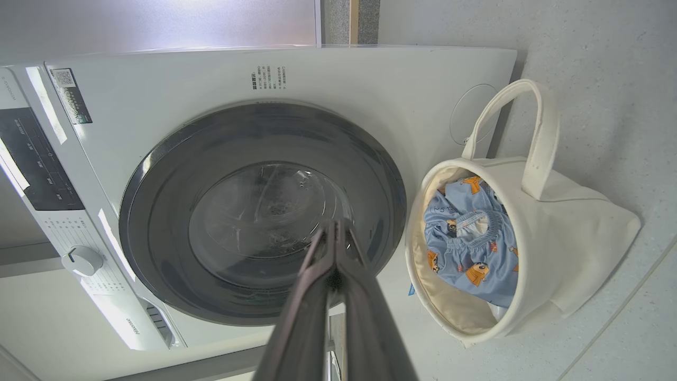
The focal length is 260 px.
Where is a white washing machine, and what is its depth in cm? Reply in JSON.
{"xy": [317, 79], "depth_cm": 38.9}
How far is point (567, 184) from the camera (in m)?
0.34
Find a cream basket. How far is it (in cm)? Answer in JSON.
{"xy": [571, 228], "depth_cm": 30.4}
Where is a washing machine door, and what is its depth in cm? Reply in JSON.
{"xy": [174, 211], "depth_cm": 41.8}
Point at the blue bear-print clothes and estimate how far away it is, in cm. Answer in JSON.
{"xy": [470, 238], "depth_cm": 39.3}
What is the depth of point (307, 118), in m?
0.36
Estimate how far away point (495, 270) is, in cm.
36.7
